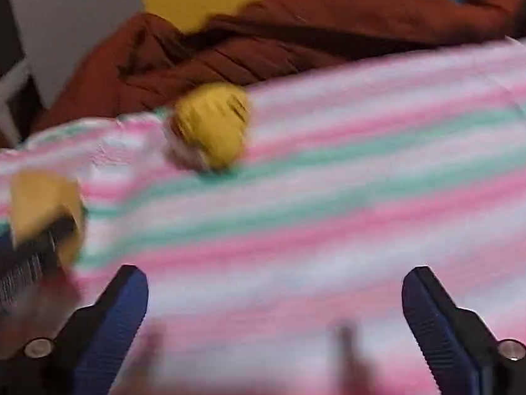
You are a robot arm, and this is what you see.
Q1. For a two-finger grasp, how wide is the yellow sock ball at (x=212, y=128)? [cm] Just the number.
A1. 5.5

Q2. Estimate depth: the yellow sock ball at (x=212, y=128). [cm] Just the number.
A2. 24.3

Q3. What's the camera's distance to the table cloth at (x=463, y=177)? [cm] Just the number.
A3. 21.4

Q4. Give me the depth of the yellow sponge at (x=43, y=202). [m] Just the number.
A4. 0.226

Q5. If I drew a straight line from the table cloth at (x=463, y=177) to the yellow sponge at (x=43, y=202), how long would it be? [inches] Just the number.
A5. 10.7

